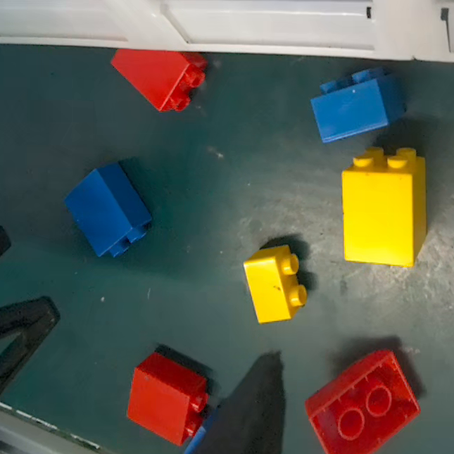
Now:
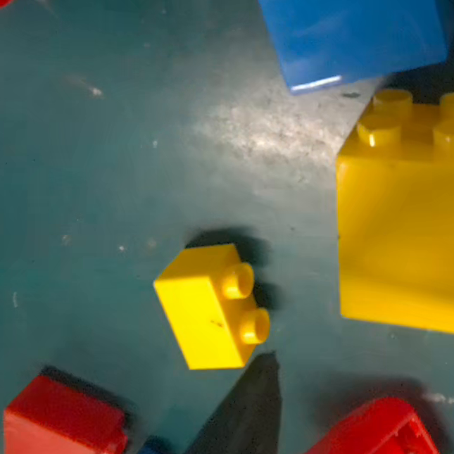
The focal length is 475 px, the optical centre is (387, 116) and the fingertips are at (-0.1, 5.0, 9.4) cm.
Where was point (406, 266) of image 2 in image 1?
[375, 228]
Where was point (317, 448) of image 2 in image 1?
[331, 382]
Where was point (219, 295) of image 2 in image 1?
[279, 270]
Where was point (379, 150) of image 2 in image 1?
[362, 168]
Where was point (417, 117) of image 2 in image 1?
[384, 157]
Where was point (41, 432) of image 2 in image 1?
[158, 386]
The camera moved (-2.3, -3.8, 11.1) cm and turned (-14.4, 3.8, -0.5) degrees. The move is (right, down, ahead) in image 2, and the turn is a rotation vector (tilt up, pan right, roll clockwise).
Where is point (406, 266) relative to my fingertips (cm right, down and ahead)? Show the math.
In image 1: (375, 228)
Lens distortion: small
Without the rotation = (375, 228) rotated by (14.4, -3.8, 0.5) degrees = (344, 107)
Parallax in y = 107 - 266 = -159 px
Pixels from centre = 107 - 116 = -9 px
Depth = (focal length * move down - pixels from centre * move ahead) / parallax = (475 * (-3.8) - (-9) * 11.1) / (-159) = (-1805 - (-99.9)) / (-159) = -1705.1 / (-159) = 10.7 cm
Right of the camera: about 0.4 cm
Down from the camera: about 3.2 cm
From the fingertips = (right, down, depth) - fingertips = (0.4, 3.2, 10.7) - (-0.1, 5.0, 9.4) = (0.5, -1.8, 1.3) cm
Would the fingertips close on that exact spot? no
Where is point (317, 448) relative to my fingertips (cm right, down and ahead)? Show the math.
In image 1: (331, 382)
Lens distortion: small
Without the rotation = (331, 382) rotated by (14.4, -3.8, 0.5) degrees = (304, 243)
Parallax in y = 243 - 448 = -205 px
Pixels from centre = 243 - 116 = 127 px
Depth = (focal length * move down - pixels from centre * move ahead) / parallax = (475 * (-3.8) - 127 * 11.1) / (-205) = (-1805 - 1409.7) / (-205) = -3214.7 / (-205) = 15.7 cm
Right of the camera: about -2.3 cm
Down from the camera: about 10.3 cm
From the fingertips = (right, down, depth) - fingertips = (-2.3, 10.3, 15.7) - (-0.1, 5.0, 9.4) = (-2.2, 5.3, 6.3) cm
Would the fingertips close on that exact spot? no
